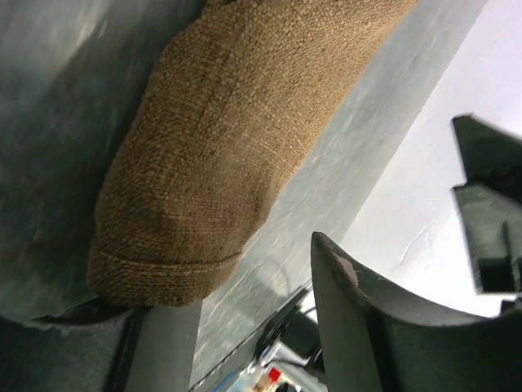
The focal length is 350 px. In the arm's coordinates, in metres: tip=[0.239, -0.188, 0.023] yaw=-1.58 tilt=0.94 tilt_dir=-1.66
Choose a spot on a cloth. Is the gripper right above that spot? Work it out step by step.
Cloth: at (258, 69)
Going straight down, the gripper lands at: (218, 216)
Gap right in the image ≈ 0.004 m
Gap up in the image ≈ 0.080 m
Image right, in the arm's axes = (cos(yaw), sin(yaw)) = (cos(-1.58), sin(-1.58)) = (-0.009, -1.000)
Image up, in the arm's axes = (-sin(yaw), cos(yaw)) = (1.000, -0.009)
Move = gap right * image right + gap up * image up = 0.004 * (-0.009, -1.000) + 0.080 * (1.000, -0.009) = (0.080, -0.005) m
Target = tip + move = (0.239, -0.188) + (0.080, -0.005) = (0.319, -0.193) m
Distance to move = sqrt(0.080^2 + (-0.005)^2) = 0.080 m
Lined up (within 0.02 m)? 0.080 >= 0.02, so no
